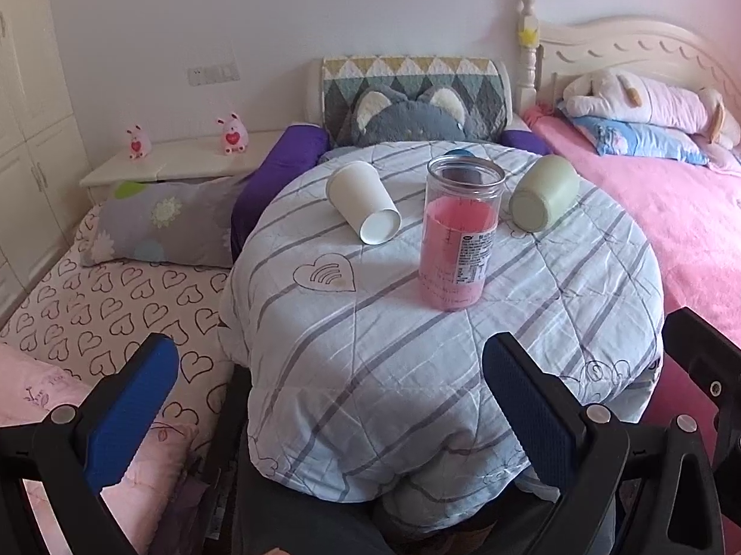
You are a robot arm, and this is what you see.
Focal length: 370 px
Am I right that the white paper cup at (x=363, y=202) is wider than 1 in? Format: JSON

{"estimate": true}

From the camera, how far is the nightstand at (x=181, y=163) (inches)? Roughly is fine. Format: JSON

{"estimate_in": 56}

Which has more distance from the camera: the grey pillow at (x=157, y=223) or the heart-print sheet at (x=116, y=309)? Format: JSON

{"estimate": "grey pillow"}

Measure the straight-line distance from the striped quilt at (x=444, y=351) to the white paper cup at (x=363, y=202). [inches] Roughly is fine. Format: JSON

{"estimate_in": 8}

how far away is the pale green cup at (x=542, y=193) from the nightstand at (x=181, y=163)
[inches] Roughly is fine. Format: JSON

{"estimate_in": 53}

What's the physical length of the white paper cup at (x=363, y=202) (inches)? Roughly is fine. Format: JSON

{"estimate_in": 4}

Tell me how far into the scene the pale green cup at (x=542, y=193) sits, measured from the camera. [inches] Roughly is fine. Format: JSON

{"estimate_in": 15}

